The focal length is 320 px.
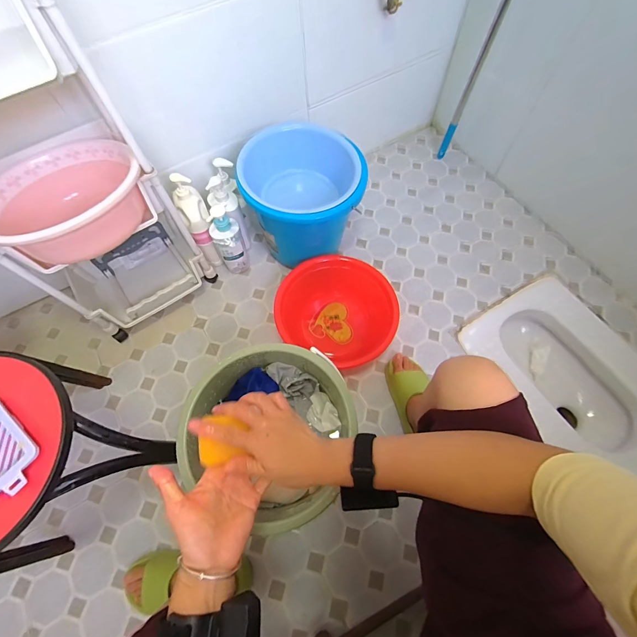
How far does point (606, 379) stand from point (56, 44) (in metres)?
1.432

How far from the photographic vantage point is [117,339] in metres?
0.924

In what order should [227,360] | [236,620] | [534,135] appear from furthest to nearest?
[534,135] > [227,360] > [236,620]

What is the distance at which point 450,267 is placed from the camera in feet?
3.452

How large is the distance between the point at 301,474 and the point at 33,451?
36.4cm

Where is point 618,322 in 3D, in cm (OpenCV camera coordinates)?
(104.0, 1.4, 109.7)

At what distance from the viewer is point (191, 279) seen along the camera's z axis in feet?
3.040

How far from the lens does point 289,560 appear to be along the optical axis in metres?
0.731

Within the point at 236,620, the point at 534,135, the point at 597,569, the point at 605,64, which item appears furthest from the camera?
the point at 534,135

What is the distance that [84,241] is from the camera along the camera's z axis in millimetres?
636

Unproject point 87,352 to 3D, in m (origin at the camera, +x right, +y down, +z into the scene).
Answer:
(-0.681, 0.100, 0.929)

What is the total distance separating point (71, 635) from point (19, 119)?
3.581ft

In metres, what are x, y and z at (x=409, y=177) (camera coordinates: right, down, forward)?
(0.345, -0.532, 1.197)

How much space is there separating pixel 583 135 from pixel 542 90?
236mm

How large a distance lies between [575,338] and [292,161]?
99.9 cm

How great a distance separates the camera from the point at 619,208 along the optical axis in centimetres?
76.8

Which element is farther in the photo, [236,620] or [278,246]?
[278,246]

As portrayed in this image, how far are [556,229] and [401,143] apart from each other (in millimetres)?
645

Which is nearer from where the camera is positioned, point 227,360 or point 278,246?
point 227,360

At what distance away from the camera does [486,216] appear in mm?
1122

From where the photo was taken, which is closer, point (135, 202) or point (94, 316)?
point (135, 202)

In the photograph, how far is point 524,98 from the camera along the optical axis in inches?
38.27

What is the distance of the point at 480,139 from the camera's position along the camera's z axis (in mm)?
1220
